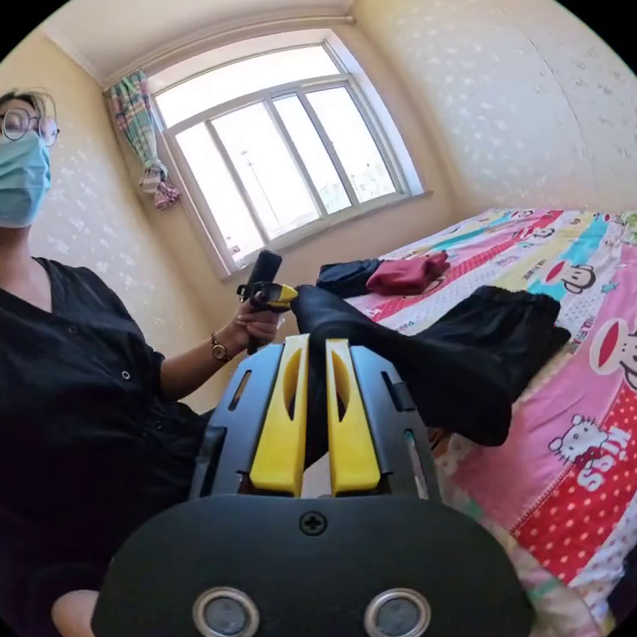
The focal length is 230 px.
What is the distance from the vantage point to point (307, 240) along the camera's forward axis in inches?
71.33

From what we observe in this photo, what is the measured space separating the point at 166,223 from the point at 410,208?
1984 millimetres

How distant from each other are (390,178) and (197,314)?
2.106m

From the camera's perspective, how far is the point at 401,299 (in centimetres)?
78.8

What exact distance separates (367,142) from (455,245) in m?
1.554

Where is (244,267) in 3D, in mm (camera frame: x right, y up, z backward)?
(-566, 397, -1735)

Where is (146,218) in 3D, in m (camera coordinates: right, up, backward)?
(-1.234, 0.756, -1.373)

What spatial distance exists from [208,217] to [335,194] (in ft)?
3.551

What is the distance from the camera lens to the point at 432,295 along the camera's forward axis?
712mm

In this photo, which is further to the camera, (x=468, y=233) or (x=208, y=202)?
(x=208, y=202)

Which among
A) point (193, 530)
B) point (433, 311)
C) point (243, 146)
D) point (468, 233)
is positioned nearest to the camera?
point (193, 530)

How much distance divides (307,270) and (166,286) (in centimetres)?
104.1

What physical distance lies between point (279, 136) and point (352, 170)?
2.336ft

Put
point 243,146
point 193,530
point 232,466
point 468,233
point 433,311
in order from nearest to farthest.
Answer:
point 193,530
point 232,466
point 433,311
point 468,233
point 243,146

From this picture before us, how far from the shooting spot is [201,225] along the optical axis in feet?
5.233

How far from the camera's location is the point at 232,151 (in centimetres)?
165.2

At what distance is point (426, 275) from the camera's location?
82.1 cm

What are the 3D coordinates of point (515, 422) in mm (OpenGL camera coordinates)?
(278, -136, -241)

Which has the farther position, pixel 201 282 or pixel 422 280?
pixel 201 282

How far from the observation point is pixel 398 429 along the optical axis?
0.225 feet

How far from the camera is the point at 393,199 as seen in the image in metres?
1.907

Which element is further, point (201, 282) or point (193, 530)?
point (201, 282)

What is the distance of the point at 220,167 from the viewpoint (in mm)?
1660
